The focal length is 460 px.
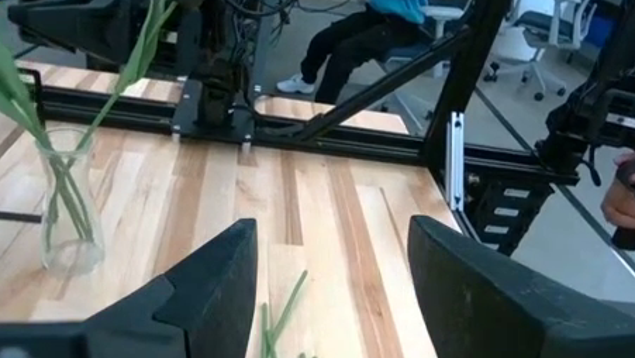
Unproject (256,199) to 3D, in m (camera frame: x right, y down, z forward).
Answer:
(-0.082, 0.027, 0.609)

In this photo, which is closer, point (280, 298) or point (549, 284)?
point (549, 284)

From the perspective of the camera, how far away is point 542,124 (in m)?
3.377

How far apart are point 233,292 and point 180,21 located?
1.119 feet

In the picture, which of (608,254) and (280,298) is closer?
(280,298)

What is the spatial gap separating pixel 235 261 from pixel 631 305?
7.724ft

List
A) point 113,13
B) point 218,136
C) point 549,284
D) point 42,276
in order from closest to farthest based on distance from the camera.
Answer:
point 549,284, point 113,13, point 42,276, point 218,136

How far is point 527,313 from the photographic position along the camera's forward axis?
0.064 meters

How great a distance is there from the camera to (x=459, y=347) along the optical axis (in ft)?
0.276

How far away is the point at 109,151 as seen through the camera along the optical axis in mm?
621

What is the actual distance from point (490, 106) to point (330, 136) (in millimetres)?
3006

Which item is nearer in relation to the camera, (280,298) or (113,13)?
(113,13)

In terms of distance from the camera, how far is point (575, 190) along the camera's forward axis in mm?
2689

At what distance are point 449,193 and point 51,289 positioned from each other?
53.7 centimetres

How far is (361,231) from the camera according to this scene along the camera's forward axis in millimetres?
601

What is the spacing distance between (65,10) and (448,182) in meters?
0.559

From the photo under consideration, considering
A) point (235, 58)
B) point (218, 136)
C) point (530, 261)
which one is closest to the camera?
point (235, 58)

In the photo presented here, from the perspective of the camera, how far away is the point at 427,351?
47.3 cm

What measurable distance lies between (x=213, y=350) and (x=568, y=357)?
0.048 meters

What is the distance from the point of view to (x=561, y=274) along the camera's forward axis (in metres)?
2.032

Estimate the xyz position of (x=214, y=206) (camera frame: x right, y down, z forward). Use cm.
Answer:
(-13.2, 3.5, 57.9)

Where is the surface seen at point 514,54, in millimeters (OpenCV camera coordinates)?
(1637, -1042, 3819)

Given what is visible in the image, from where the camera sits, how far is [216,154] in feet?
2.215
